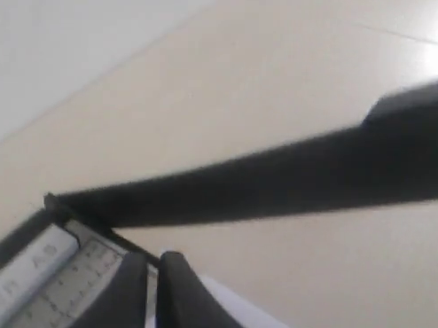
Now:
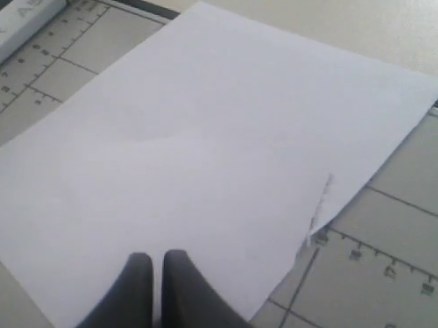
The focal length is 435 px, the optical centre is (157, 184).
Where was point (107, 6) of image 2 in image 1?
[116, 255]
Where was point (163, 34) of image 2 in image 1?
hidden
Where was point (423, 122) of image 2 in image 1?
out of view
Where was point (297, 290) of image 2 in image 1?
out of view
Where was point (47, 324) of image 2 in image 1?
out of view
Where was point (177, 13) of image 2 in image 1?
hidden
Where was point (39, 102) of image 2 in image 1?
out of view
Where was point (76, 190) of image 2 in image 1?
out of view
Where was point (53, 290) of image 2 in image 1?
out of view
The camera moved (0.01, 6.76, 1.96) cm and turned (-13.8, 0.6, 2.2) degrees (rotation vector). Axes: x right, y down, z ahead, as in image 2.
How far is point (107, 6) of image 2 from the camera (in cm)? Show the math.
Same point in image 1: (116, 255)
Lens distortion: small
Corrected for the turn = (116, 255) rotated by (13.8, -0.6, -2.2) degrees = (113, 151)
Parallax in y = 151 - 6 = 145 px
Pixels from centre = 151 - 184 = -33 px
Depth = (focal length · move down - pixels from centre · move ahead) / parallax = (435 · 6.76 - (-33) · 1.96) / 145 = (2940.6 - (-64.68)) / 145 = 3005.28 / 145 = 20.7 cm
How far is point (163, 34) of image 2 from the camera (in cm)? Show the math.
Same point in image 1: hidden, so can't triangulate
Depth by eye ≈ 20.0 cm
